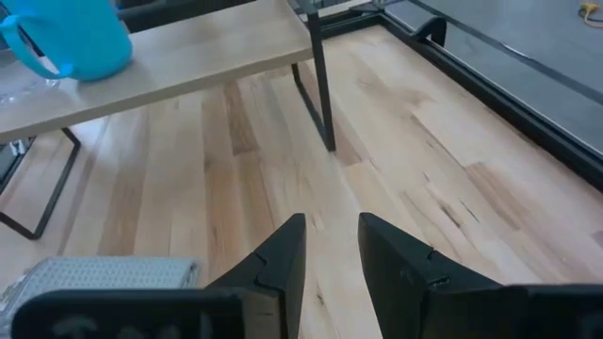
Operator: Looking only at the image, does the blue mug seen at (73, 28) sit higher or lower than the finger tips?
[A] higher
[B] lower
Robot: A
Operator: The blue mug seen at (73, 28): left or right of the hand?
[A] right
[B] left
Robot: B
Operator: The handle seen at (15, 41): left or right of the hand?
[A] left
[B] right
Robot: A
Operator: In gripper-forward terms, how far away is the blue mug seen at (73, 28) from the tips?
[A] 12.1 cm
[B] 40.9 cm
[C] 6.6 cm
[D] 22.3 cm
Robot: D
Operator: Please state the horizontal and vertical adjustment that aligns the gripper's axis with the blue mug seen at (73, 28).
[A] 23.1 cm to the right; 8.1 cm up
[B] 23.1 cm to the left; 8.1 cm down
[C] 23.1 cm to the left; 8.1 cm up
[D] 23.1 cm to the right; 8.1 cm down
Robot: C
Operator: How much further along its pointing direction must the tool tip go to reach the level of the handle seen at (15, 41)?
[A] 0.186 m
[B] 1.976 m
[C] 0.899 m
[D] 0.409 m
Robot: A
